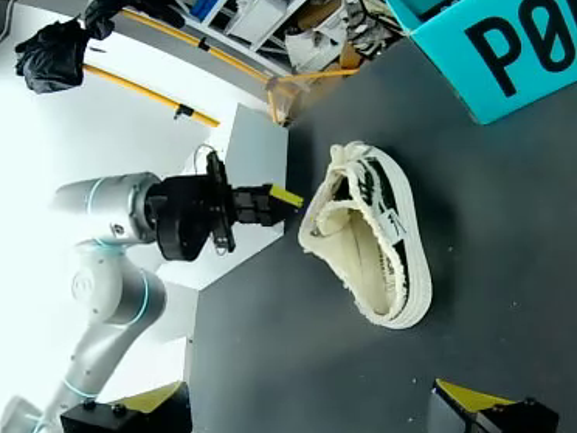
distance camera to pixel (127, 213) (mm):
369
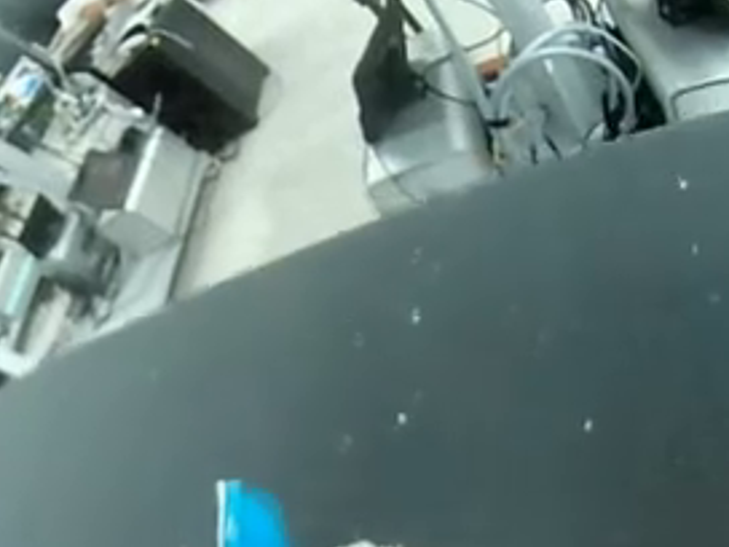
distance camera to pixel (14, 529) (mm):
359
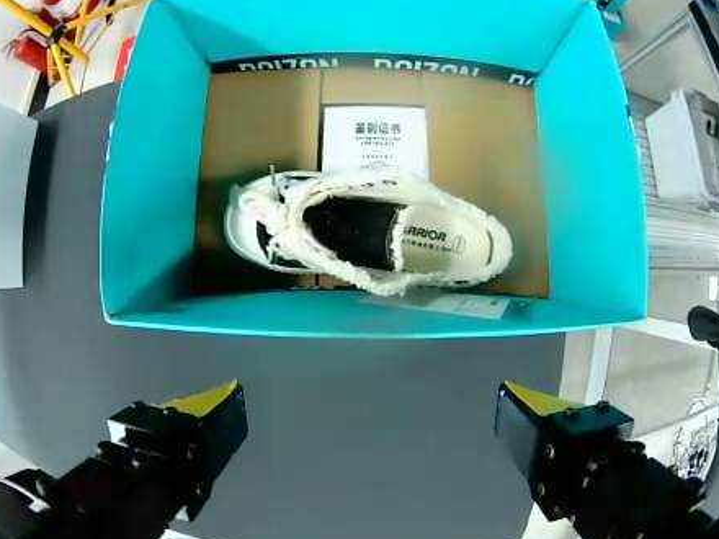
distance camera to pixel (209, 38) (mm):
275
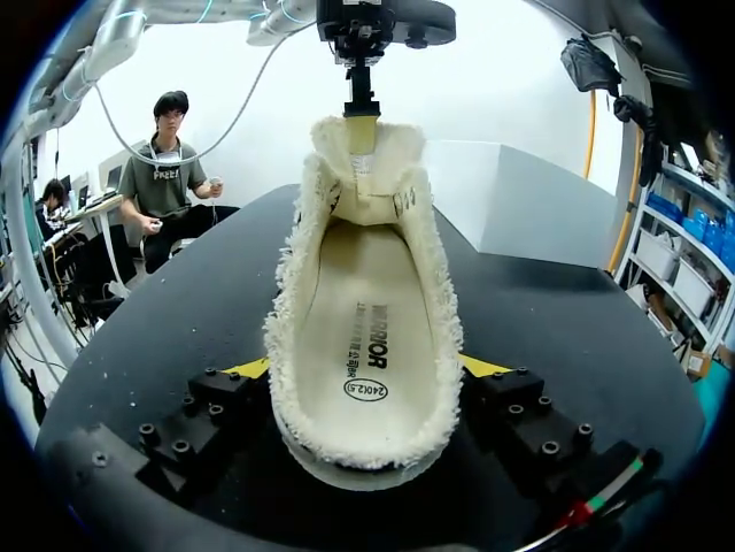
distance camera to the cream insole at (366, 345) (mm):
102
